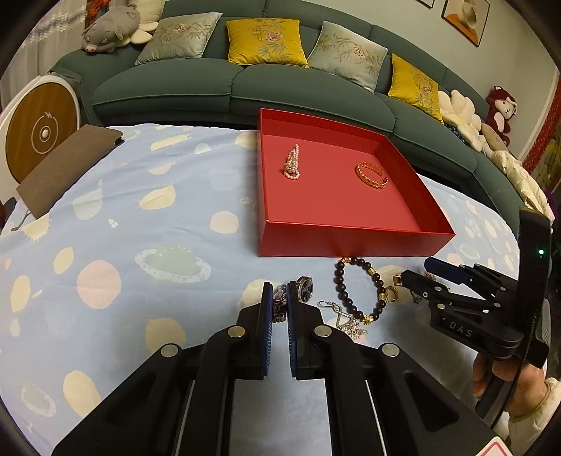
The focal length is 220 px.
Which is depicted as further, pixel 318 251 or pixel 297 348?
pixel 318 251

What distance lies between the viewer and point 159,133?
0.298m

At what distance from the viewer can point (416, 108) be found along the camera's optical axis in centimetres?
93.1

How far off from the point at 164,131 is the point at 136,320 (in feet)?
1.030

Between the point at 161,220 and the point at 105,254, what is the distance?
0.072m

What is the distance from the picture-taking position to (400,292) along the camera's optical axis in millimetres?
207

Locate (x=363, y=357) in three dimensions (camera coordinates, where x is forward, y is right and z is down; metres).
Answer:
(0.065, 0.029, 0.043)

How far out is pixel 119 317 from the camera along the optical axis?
0.442 ft

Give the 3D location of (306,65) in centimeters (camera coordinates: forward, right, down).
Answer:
(89.3, 13.3, -90.8)

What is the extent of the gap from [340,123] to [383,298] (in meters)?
0.290

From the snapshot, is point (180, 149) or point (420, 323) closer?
point (420, 323)

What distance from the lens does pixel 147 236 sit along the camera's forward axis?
18.6 centimetres

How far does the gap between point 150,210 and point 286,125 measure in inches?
9.87

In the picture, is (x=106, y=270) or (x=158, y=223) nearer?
(x=106, y=270)

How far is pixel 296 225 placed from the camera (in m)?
0.166

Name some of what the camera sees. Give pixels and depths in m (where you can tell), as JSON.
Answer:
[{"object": "silver watch", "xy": [305, 287], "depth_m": 0.177}, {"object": "brown notebook", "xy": [66, 168]}, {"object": "green sofa", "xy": [168, 91], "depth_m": 0.635}]

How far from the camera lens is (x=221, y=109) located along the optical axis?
2.458ft

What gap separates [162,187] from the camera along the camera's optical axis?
0.225m
